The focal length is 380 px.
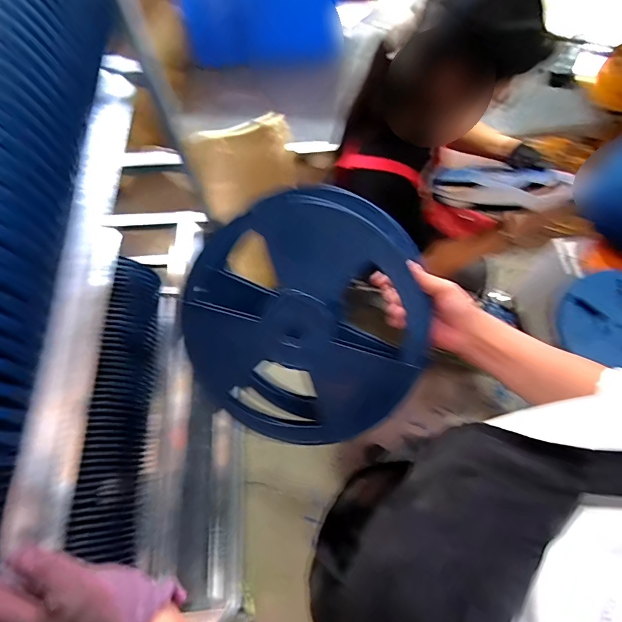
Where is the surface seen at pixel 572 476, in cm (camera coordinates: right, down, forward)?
(17.5, 11.1, 25.5)

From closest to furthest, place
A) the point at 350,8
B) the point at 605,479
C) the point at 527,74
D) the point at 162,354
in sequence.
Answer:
the point at 605,479
the point at 527,74
the point at 162,354
the point at 350,8

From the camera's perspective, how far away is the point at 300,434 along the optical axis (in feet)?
1.733

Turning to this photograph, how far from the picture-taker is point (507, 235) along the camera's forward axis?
82.5cm

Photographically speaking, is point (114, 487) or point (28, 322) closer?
point (28, 322)

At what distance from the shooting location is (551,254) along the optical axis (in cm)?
128.1

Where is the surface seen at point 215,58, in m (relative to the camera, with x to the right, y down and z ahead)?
(-0.331, -0.878, 1.326)

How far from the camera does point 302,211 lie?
0.461 metres

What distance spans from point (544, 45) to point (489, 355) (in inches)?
19.28

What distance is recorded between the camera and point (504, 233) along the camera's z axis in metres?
0.821

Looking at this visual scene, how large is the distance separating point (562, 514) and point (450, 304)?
25.0cm

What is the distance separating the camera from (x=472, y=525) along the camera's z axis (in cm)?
27.6

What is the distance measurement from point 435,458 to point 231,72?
1.465 meters

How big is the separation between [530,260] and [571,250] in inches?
12.68

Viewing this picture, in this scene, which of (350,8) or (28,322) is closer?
(28,322)

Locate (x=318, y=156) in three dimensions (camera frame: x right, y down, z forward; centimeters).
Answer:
(2.6, -50.6, 125.0)

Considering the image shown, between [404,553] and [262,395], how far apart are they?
1.100 feet

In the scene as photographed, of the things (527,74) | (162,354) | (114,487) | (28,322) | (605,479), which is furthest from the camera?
(162,354)

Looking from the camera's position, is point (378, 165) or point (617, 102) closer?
point (378, 165)

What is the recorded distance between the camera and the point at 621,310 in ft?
2.959

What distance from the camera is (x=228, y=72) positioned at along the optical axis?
1362 mm

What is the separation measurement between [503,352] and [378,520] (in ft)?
0.776

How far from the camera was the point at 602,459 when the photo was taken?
24.7cm
